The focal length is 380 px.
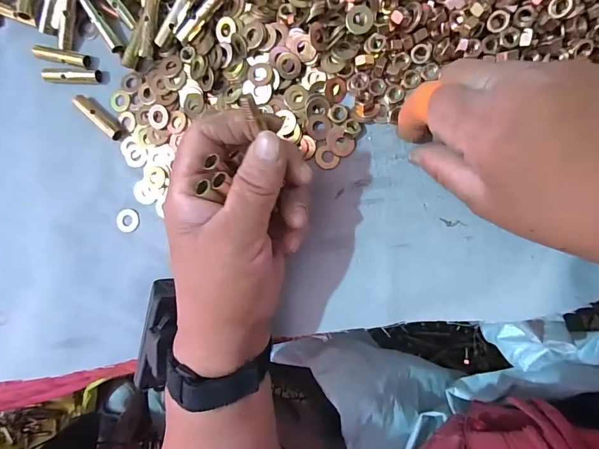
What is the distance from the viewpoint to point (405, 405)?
1.245 ft

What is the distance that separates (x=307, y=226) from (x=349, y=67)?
10.8 centimetres

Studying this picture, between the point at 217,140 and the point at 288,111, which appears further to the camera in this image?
the point at 288,111

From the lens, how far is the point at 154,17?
0.863 feet

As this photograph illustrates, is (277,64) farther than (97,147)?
No

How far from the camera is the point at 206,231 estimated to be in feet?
0.615

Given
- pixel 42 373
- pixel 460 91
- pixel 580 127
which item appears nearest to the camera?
pixel 580 127

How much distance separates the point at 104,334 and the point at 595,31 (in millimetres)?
367

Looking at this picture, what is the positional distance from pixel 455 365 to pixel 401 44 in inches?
19.89

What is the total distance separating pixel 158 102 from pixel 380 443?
0.354 metres

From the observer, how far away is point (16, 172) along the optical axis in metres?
0.299

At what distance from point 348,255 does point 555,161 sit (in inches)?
5.09

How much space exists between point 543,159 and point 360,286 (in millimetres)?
132

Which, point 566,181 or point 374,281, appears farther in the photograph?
point 374,281

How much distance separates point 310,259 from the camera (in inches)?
10.09

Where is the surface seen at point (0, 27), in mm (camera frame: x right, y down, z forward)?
(-237, -157, 300)

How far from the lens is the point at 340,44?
24.3cm

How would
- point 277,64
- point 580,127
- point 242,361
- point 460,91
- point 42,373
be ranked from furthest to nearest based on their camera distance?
point 42,373
point 277,64
point 242,361
point 460,91
point 580,127

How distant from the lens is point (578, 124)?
162 millimetres

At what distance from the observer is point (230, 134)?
199 mm

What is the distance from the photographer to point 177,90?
268mm

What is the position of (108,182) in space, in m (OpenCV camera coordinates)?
(-0.143, -0.031, 0.283)

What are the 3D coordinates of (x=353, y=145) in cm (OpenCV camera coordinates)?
(3.6, -5.3, 25.4)
